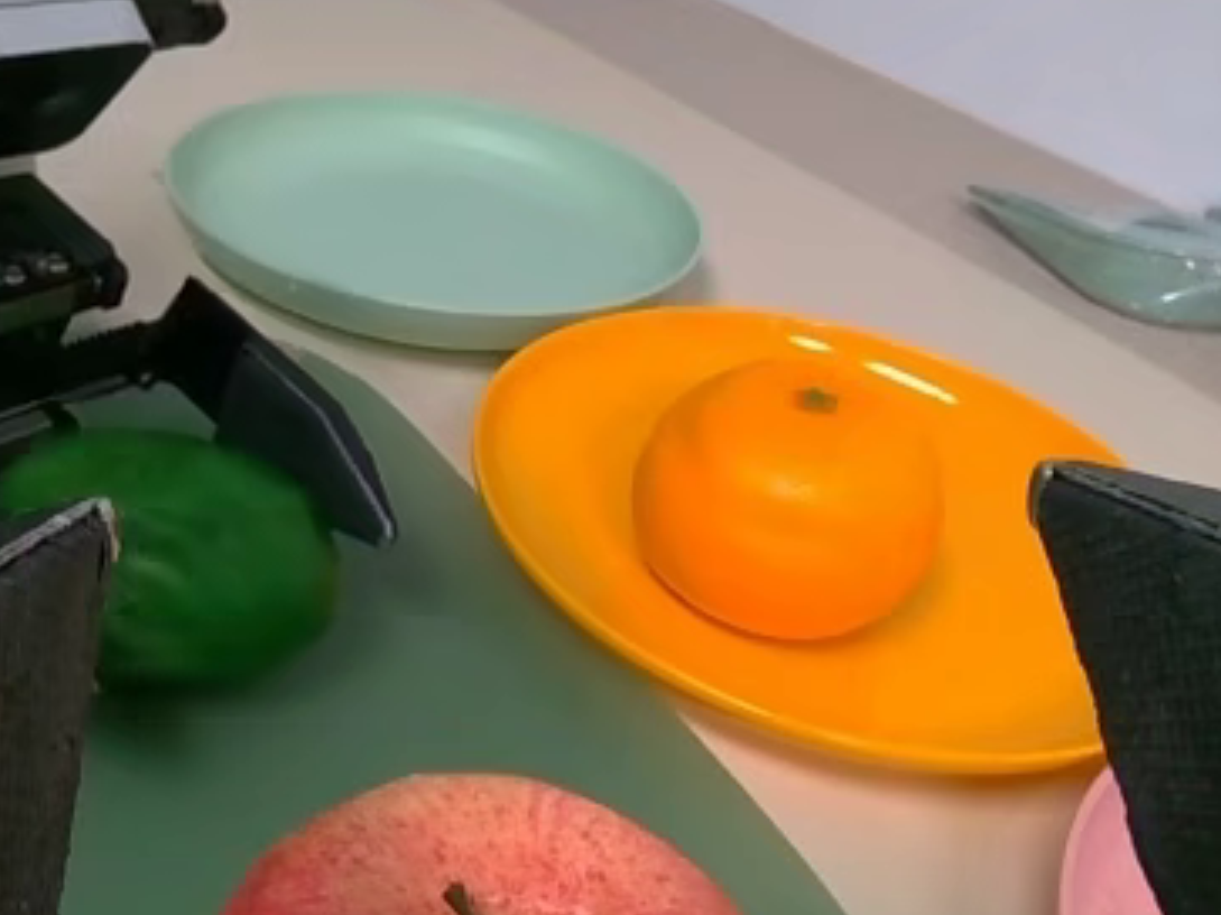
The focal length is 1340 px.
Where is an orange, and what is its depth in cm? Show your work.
Pixel: (785, 486)
Endpoints: (634, 497), (940, 497)
Size in the image = 940 − 634 = 306 px
Real size ≈ 7.4 cm
Depth = focal length × real size ÷ size in the image = 1340 × 7.4 ÷ 306 = 32.4 cm
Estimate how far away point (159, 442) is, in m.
0.278
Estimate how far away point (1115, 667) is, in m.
0.091
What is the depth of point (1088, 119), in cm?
69.5
